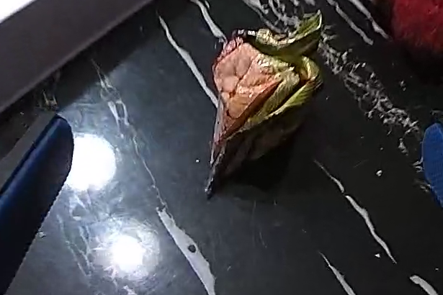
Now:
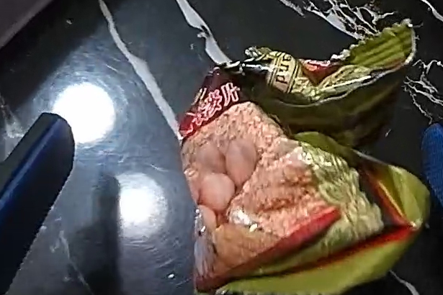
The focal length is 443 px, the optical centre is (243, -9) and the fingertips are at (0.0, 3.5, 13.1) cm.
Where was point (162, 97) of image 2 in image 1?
[197, 71]
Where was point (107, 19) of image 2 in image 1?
[164, 27]
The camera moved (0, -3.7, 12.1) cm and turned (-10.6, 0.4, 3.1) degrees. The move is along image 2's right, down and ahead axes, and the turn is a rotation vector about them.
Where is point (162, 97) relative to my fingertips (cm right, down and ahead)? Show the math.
Match in image 1: (197, 71)
Lens distortion: small
With the camera's turn undone = (197, 71) rotated by (10.6, -0.4, -3.1) degrees = (197, -9)
Parallax in y = -9 - 97 = -106 px
Pixels from centre = -9 - (-9) = 0 px
Depth = (focal length × move down - pixels from centre × move ahead) / parallax = (443 × (-3.7) - 0 × 12.1) / (-106) = (-1639.1 - 0) / (-106) = -1639.1 / (-106) = 15.5 cm
Right of the camera = (x - centre x) × depth / focal length = (162 - 243) × 15.5 / 443 = -2.8 cm
Down from the camera = (y - centre y) × depth / focal length = (97 - (-9)) × 15.5 / 443 = 3.7 cm
Offset = (right, down, depth) - fingertips = (-2.8, 3.7, 15.5) - (0.0, 3.5, 13.1) = (-2.8, 0.2, 2.4) cm
Would closing now pinch that exact spot? no
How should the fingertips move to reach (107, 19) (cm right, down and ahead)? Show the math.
Match in image 1: (164, 27)
Lens distortion: small
With the camera's turn undone = (164, 27) rotated by (10.6, -0.4, -3.1) degrees = (161, -51)
Parallax in y = -51 - 19 = -70 px
Pixels from centre = -51 - (-9) = -42 px
Depth = (focal length × move down - pixels from centre × move ahead) / parallax = (443 × (-3.7) - (-42) × 12.1) / (-70) = (-1639.1 - (-508.2)) / (-70) = -1130.9 / (-70) = 16.2 cm
Right of the camera ≈ -5.1 cm
Down from the camera ≈ 1.0 cm
Offset = (right, down, depth) - fingertips = (-5.1, 1.0, 16.2) - (0.0, 3.5, 13.1) = (-5.1, -2.5, 3.1) cm
Would closing now pinch that exact spot? no
